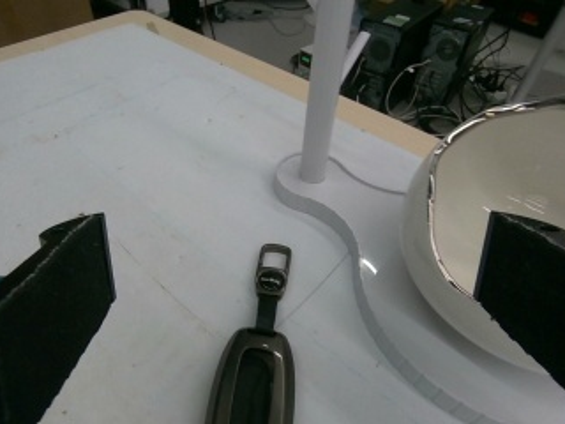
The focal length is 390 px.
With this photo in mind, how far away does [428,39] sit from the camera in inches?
59.77

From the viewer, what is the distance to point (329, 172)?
1.021 ft

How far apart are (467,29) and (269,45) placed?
1011 millimetres

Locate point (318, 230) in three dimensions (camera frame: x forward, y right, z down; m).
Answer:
(0.283, 0.026, 0.013)

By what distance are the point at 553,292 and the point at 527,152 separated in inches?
6.76

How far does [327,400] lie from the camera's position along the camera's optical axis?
20.1 cm

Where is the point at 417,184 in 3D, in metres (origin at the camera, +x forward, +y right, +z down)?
(0.201, 0.068, -0.014)

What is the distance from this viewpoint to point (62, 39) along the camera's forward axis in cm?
51.9

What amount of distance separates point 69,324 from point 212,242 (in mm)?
200

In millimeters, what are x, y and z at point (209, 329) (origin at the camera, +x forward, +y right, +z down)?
(222, -43, 69)

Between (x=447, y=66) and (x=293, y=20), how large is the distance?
116.1 centimetres

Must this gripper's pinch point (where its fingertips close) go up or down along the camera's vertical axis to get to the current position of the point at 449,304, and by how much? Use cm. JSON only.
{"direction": "down", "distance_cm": 3.7}

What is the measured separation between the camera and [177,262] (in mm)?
254

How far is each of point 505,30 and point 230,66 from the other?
2.35 metres

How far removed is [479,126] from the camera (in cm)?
20.9

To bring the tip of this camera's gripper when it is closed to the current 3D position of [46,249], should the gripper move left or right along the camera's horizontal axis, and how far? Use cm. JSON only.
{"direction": "left", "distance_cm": 4.2}

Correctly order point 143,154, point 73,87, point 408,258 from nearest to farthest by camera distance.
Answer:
point 408,258 < point 143,154 < point 73,87

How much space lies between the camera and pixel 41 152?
323 millimetres

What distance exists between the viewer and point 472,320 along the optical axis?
0.585 ft

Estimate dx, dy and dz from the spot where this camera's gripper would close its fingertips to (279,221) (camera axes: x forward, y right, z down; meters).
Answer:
(0.174, -0.002, 0.001)

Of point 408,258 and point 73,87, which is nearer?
point 408,258

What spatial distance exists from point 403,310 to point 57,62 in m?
0.47

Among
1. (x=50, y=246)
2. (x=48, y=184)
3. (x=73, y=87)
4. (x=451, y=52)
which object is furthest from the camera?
(x=451, y=52)

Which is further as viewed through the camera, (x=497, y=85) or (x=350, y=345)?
(x=497, y=85)

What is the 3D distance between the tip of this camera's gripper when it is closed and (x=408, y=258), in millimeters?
117

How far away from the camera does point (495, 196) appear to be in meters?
0.24

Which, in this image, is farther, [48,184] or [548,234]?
[48,184]
